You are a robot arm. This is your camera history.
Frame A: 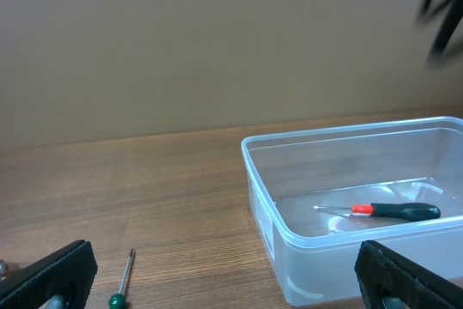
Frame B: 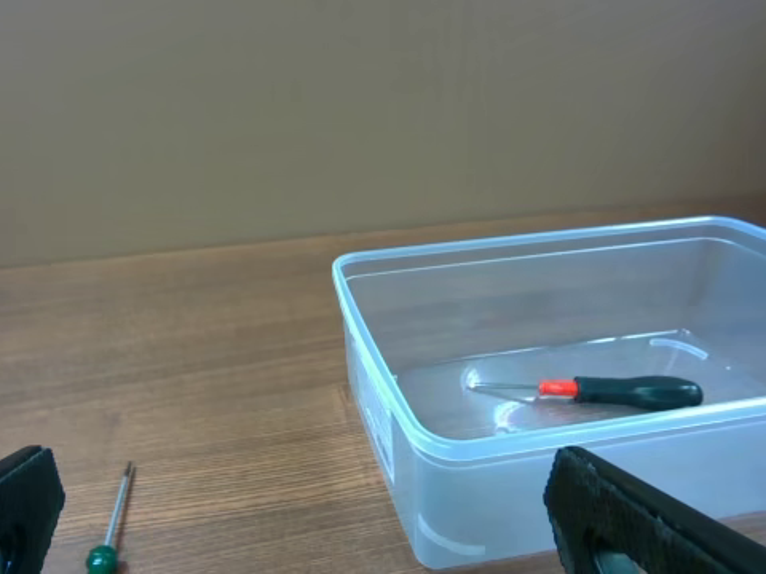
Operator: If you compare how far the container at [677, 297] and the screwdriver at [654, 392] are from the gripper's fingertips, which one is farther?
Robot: the container
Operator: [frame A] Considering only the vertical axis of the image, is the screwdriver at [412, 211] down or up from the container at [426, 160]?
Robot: down
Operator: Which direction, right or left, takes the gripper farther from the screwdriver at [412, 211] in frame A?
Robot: left
